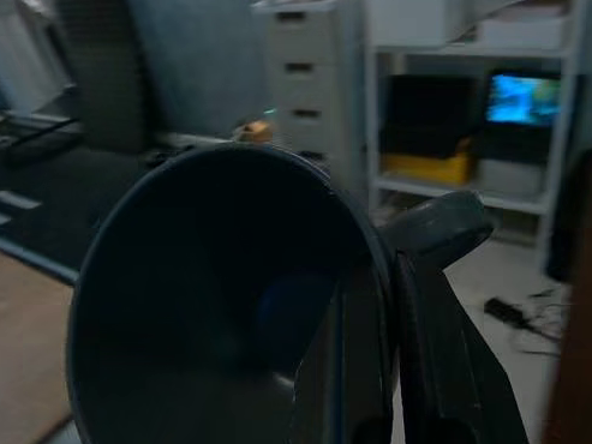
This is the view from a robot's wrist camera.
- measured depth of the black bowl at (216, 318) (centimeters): 15.2
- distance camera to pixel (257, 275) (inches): 6.1
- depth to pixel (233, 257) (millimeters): 148
